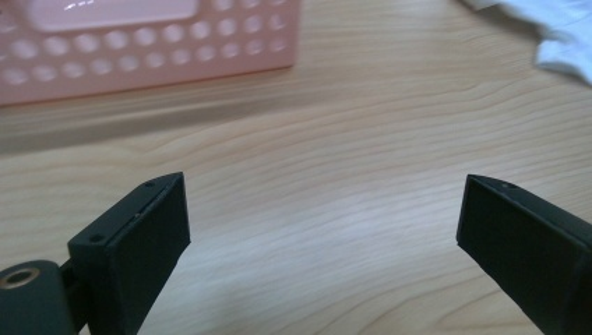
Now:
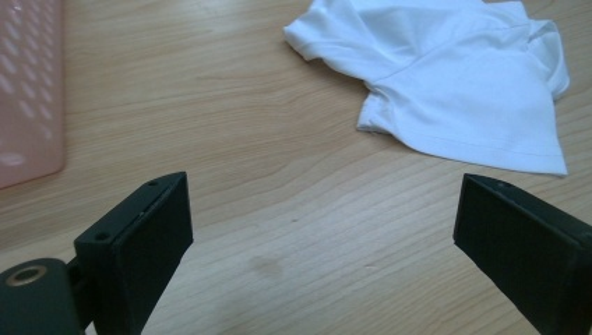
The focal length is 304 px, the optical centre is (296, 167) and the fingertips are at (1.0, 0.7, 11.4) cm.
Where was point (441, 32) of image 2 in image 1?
out of view
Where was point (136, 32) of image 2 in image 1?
out of view
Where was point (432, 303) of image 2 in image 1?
out of view
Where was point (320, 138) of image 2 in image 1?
[503, 69]
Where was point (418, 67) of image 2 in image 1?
out of view
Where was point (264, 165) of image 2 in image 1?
[457, 83]
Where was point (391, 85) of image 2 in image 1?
[571, 31]
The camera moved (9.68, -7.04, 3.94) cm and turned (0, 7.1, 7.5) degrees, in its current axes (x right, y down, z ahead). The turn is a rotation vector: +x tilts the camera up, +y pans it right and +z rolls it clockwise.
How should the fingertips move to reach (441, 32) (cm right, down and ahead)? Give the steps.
In image 1: out of view, so can't triangulate
Depth by eye ≈ 25.1 cm
Right of the camera ≈ 12.1 cm
Down from the camera ≈ -11.3 cm
Offset = (right, down, depth) − fingertips = (12.1, -11.3, 25.1) − (1.0, 0.7, 11.4) = (11.1, -12.0, 13.7) cm
Would the fingertips close on that exact spot? no
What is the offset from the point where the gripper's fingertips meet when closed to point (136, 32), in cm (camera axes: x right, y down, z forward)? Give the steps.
In image 1: out of view, so can't triangulate
Depth by eye ≈ 25.4 cm
Right of the camera ≈ -13.5 cm
Down from the camera ≈ -11.4 cm
Offset = (right, down, depth) − fingertips = (-13.5, -11.4, 25.4) − (1.0, 0.7, 11.4) = (-14.5, -12.1, 14.0) cm
Would the fingertips close on that exact spot? no
